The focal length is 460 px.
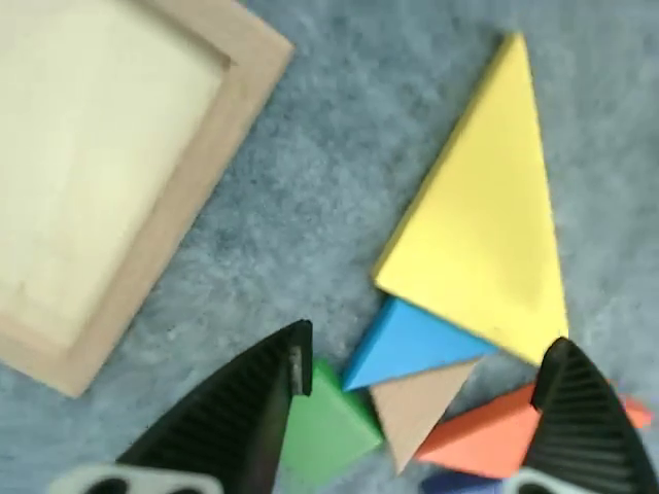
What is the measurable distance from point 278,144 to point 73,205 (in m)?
0.058

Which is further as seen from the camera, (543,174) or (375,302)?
(375,302)

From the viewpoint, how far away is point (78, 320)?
138 mm

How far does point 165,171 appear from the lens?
121 millimetres

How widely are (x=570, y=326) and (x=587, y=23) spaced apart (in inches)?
3.30

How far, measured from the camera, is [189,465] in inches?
3.07

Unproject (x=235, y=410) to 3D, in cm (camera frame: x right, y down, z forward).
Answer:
(-2.1, 3.2, 9.1)

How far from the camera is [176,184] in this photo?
0.379ft

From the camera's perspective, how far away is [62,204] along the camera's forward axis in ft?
0.410

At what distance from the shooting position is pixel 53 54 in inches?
4.35

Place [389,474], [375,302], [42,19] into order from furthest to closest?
1. [389,474]
2. [375,302]
3. [42,19]

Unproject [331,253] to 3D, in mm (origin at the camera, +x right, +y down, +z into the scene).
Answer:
(-3, 2, 132)

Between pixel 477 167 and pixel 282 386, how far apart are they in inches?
2.78

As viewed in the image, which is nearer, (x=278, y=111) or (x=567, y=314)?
(x=278, y=111)

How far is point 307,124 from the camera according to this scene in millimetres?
119

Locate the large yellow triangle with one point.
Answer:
(484,216)

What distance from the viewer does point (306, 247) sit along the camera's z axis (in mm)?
132
